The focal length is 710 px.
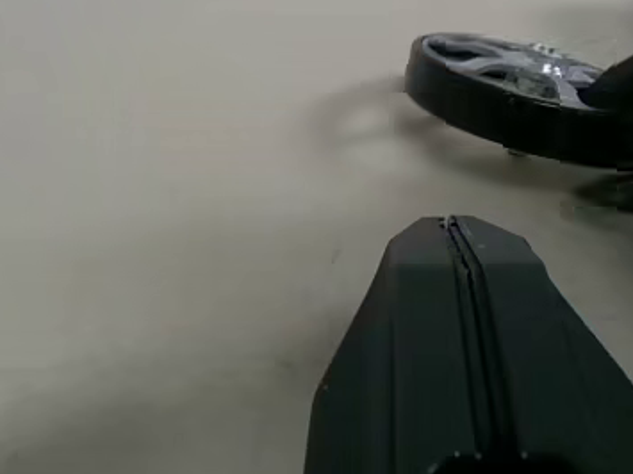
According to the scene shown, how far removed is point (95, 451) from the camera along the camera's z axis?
13.6 cm

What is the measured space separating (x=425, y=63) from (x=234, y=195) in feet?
0.222

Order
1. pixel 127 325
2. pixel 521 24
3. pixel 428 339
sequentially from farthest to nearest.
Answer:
pixel 521 24 > pixel 127 325 > pixel 428 339

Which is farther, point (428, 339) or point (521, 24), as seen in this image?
point (521, 24)

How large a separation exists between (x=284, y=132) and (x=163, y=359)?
8.9 centimetres

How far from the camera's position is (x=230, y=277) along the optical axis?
0.170 m

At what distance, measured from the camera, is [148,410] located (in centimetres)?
14.3

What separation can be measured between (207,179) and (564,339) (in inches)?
5.61

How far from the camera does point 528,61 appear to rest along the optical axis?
8.25 inches

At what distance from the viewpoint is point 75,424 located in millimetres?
140

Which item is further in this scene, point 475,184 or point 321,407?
point 475,184

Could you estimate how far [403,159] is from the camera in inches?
8.22

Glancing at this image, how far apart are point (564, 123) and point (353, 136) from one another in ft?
0.214

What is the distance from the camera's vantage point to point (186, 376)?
149mm

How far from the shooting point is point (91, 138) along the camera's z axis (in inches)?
8.21

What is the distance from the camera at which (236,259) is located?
6.84 inches

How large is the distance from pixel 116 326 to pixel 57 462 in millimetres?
32

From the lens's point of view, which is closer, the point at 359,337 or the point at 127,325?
the point at 359,337

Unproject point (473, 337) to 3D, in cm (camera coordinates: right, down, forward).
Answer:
(1.5, 1.0, 6.8)

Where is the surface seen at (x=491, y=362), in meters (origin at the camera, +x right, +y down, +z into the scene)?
(0.016, 0.012, 0.065)

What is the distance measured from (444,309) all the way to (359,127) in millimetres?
154

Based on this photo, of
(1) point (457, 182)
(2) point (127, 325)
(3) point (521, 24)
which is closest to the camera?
(2) point (127, 325)

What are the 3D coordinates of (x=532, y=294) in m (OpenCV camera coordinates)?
(0.023, 0.006, 0.072)
